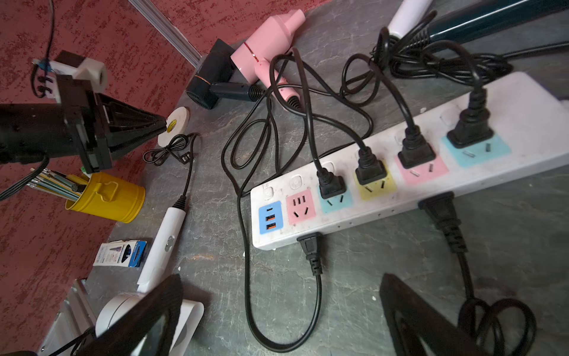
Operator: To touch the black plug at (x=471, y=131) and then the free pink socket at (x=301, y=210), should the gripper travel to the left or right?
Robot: Left
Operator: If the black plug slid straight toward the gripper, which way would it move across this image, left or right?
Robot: Left
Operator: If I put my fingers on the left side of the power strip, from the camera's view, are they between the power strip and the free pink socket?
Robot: Yes
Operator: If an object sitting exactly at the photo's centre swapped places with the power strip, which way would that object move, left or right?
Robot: Right
